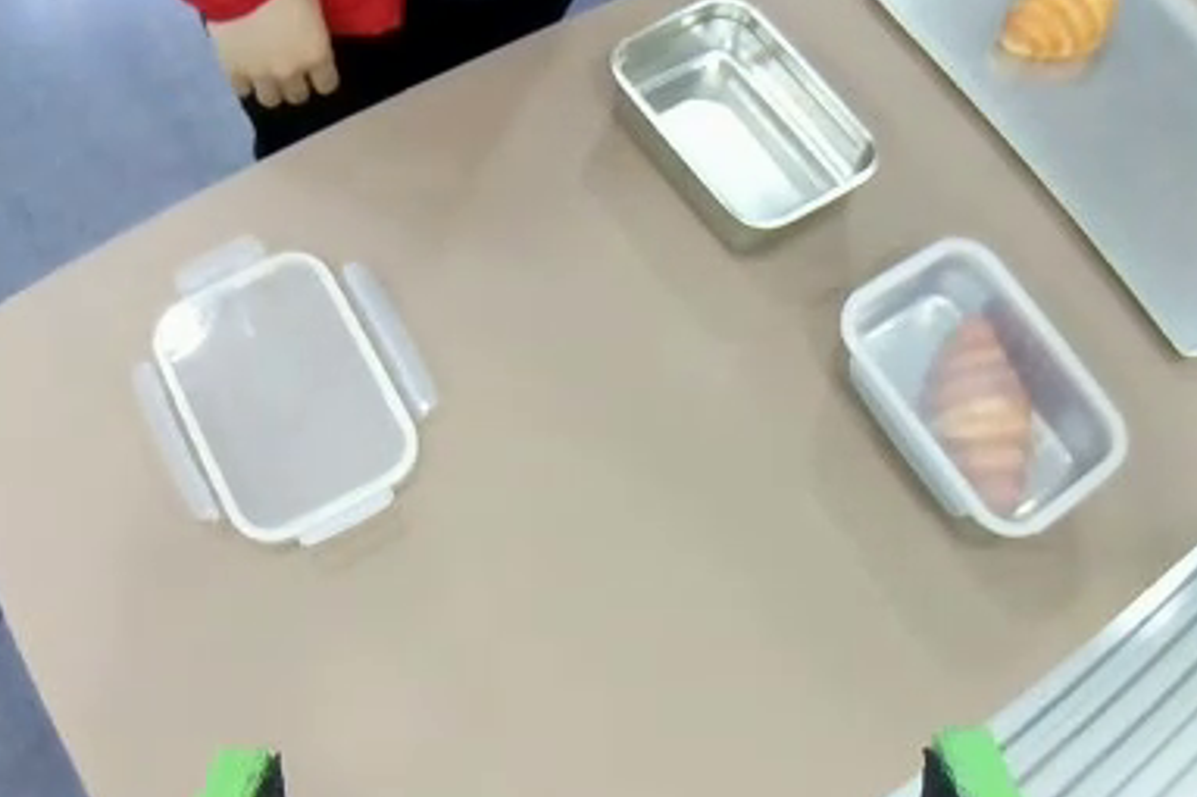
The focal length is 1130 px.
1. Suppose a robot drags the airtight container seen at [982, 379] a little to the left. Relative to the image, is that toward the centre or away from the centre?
toward the centre
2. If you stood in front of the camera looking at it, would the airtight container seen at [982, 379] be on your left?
yes
